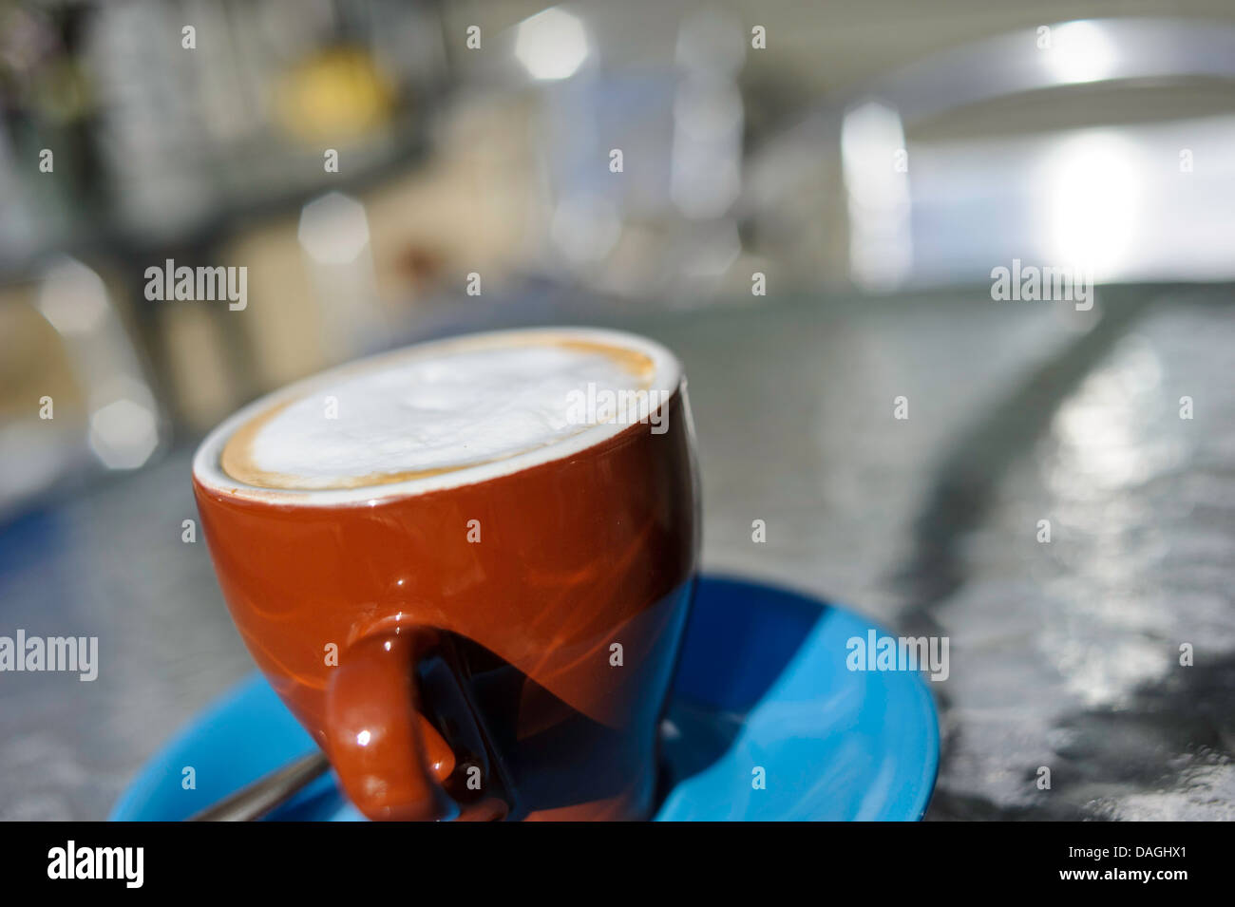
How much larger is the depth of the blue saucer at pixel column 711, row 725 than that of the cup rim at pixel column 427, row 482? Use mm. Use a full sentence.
With the cup rim at pixel column 427, row 482 set to zero depth, the blue saucer at pixel column 711, row 725 sits at 59 mm.
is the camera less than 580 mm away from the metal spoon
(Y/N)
Y
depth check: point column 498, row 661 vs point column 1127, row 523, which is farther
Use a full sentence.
Depth comparison of point column 498, row 661 and point column 1127, row 523: the farther is point column 1127, row 523.
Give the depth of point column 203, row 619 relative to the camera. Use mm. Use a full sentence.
Point column 203, row 619 appears at a camera distance of 386 mm.
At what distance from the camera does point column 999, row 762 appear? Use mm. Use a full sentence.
Seen from the camera, point column 999, row 762 lies at a depth of 286 mm.
